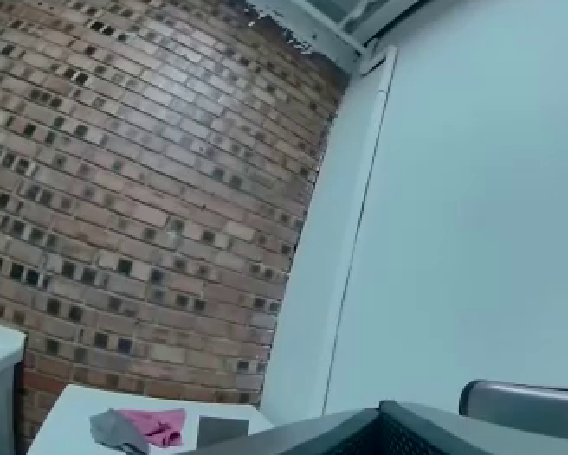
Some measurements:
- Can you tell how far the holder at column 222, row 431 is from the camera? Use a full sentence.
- The depth of the holder at column 222, row 431 is 35.3 cm.
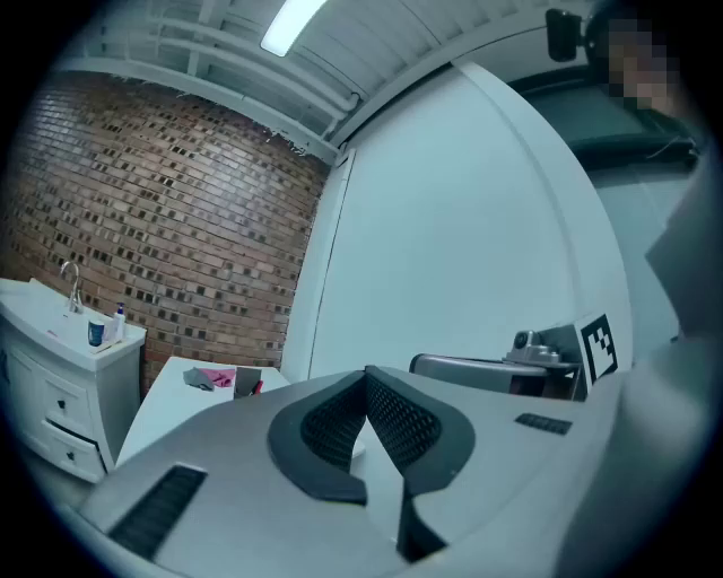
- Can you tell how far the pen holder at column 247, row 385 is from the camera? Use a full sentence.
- The depth of the pen holder at column 247, row 385 is 43.8 cm.
